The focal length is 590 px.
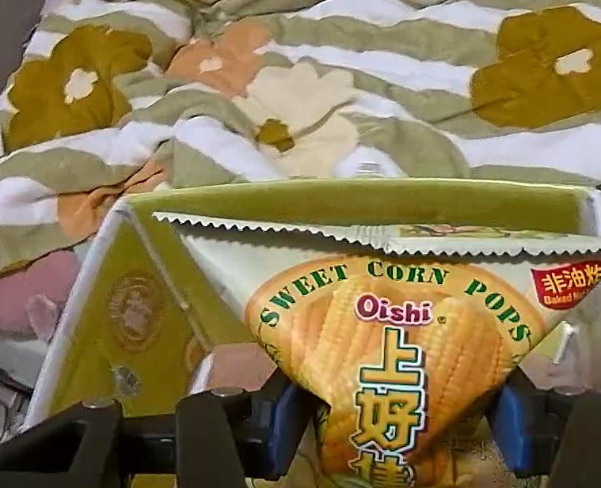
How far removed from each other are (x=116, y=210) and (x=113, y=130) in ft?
1.824

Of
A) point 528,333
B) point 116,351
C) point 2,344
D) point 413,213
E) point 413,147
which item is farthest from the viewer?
point 2,344

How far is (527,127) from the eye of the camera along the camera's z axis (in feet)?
2.084

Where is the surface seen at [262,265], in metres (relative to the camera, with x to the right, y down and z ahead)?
(-0.007, 0.004, 0.115)

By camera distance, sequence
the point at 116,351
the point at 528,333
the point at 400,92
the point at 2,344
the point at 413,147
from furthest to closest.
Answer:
the point at 2,344 → the point at 400,92 → the point at 413,147 → the point at 116,351 → the point at 528,333

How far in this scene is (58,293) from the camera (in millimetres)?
755

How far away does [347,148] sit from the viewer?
0.700 meters

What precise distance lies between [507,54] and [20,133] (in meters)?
0.763

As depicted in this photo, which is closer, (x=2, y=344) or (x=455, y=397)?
(x=455, y=397)

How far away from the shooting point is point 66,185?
0.774 meters

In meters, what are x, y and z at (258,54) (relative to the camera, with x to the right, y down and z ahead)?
(-0.071, -0.294, 0.890)

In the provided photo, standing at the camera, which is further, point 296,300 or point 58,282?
point 58,282

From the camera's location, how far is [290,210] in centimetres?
29.6

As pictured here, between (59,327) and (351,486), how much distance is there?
0.723 ft

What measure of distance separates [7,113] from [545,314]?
1014 mm

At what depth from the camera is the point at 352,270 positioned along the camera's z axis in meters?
0.110

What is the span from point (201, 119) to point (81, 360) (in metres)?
0.522

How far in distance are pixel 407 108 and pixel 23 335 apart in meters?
0.633

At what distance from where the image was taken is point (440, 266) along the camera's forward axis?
10.6 cm

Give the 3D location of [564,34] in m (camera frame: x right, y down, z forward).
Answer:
(0.338, -0.277, 0.683)

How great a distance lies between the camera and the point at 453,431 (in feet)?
0.340

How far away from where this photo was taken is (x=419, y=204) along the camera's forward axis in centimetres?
26.8

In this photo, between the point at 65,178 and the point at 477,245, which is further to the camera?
the point at 65,178
